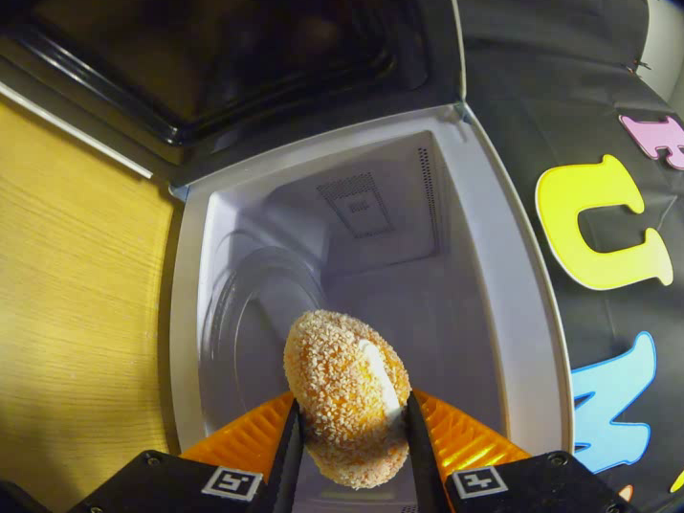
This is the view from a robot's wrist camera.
**Question:** Report the depth value at point x=317, y=181. In cm, please.
**Answer:** Approximately 22.2 centimeters.

**Question:** Report the depth value at point x=208, y=324. In cm, please.
**Answer:** Approximately 17.6 centimeters.

**Question:** Report the depth value at point x=516, y=426. In cm, please.
**Answer:** Approximately 9.1 centimeters.

